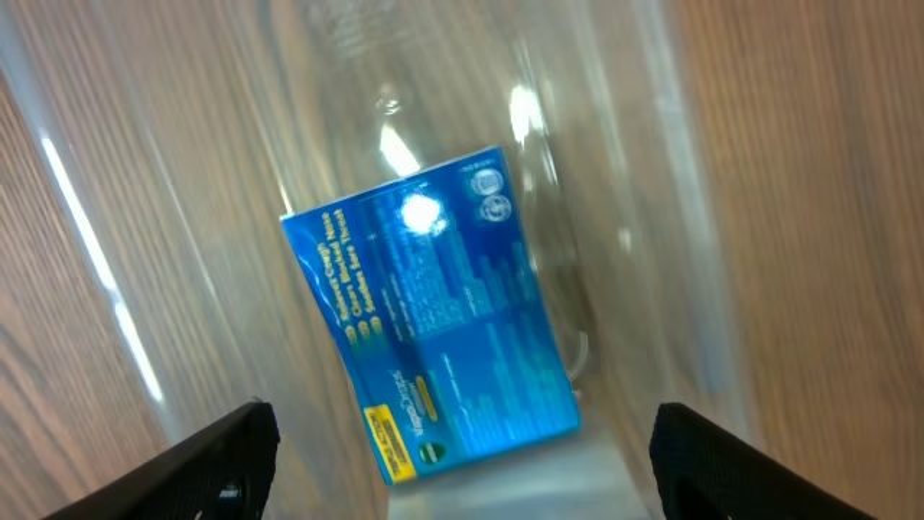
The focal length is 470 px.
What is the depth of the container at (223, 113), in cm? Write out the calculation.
Real size ≈ 27.8 cm
Opposite edges: (87, 259), (721, 259)
Apparent size = 721 − 87 = 634 px
Depth = focal length × real size / apparent size = 470 × 27.8 / 634 = 20.6 cm
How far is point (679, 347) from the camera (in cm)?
21.1
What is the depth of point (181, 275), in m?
0.204
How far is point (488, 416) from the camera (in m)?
0.180
